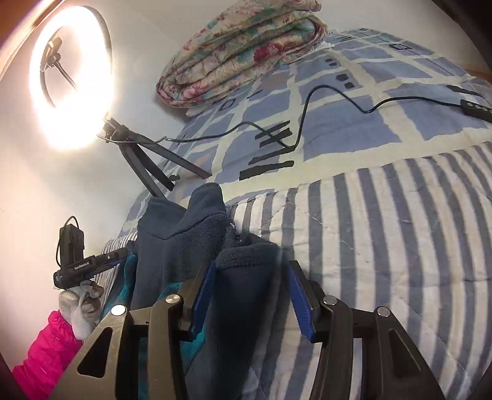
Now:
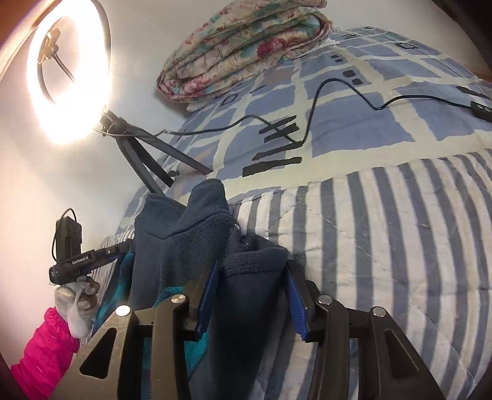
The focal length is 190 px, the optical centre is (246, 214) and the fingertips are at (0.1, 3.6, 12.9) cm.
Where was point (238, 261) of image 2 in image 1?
[230, 255]
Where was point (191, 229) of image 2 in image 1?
[191, 229]
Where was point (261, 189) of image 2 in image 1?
[256, 191]
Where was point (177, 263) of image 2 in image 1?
[178, 262]
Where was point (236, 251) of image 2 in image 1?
[230, 247]
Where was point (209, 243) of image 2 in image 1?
[208, 241]
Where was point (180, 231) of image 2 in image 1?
[181, 232]
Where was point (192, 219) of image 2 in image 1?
[192, 220]
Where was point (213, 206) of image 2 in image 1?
[212, 208]
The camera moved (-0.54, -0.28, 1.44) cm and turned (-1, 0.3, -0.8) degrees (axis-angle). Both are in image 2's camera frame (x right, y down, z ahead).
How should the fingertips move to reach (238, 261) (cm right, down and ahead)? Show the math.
In image 1: (230, 255)
Lens distortion: small
With the camera's turn undone = (230, 255) rotated by (1, -0.3, 0.8) degrees = (229, 251)
Shift in y = 251 - 261 = -10 px
Pixels from centre = 251 - 214 = 37 px
Depth = (focal length × move down - pixels from centre × move ahead) / shift = (190 × (-0.28) - 37 × 1.44) / (-10) = (-53.2 - 53.28) / (-10) = -106.48 / (-10) = 10.6 cm
Right of the camera = (x - centre x) × depth / focal length = (238 - 246) × 10.6 / 190 = -0.4 cm
Down from the camera = (y - centre y) × depth / focal length = (261 - 214) × 10.6 / 190 = 2.6 cm
Offset = (right, down, depth) - fingertips = (-0.4, 2.6, 10.6) - (0.1, 3.6, 12.9) = (-0.5, -1.0, -2.3) cm
Between the fingers? maybe
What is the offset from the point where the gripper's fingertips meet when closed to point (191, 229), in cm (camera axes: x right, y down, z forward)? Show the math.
In image 1: (191, 229)
Lens distortion: small
With the camera's turn undone = (191, 229) rotated by (1, -0.3, 0.8) degrees = (190, 225)
Shift in y = 225 - 229 = -4 px, too small to triangulate
Depth ≈ 16.5 cm
Right of the camera ≈ -4.9 cm
Down from the camera ≈ 1.4 cm
Offset = (right, down, depth) - fingertips = (-4.9, 1.4, 16.5) - (0.1, 3.6, 12.9) = (-5.0, -2.2, 3.6) cm
Between the fingers? no
